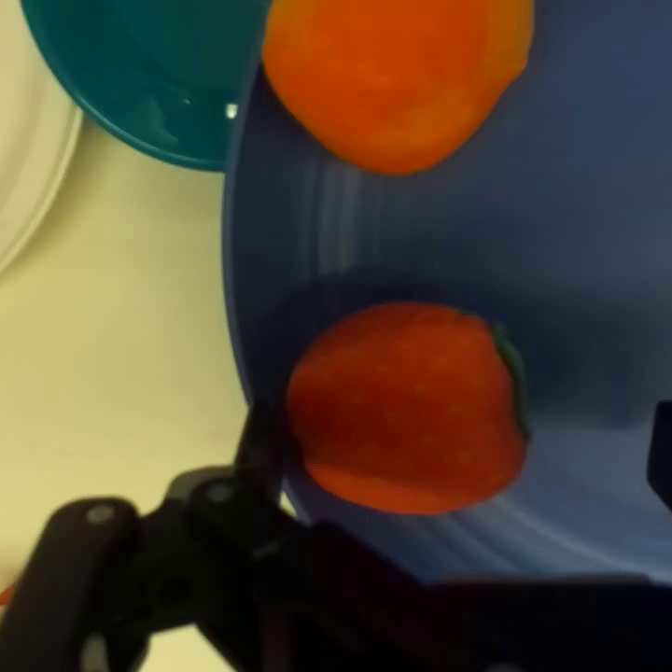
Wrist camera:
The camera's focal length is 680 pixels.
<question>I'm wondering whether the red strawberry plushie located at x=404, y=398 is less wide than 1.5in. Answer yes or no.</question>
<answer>No</answer>
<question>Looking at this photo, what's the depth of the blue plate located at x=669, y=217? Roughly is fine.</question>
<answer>Approximately 17cm</answer>
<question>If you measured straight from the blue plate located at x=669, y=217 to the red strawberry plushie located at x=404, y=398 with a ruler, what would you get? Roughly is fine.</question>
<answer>Approximately 9cm</answer>
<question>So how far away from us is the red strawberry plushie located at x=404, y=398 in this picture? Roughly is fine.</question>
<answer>Approximately 14cm</answer>
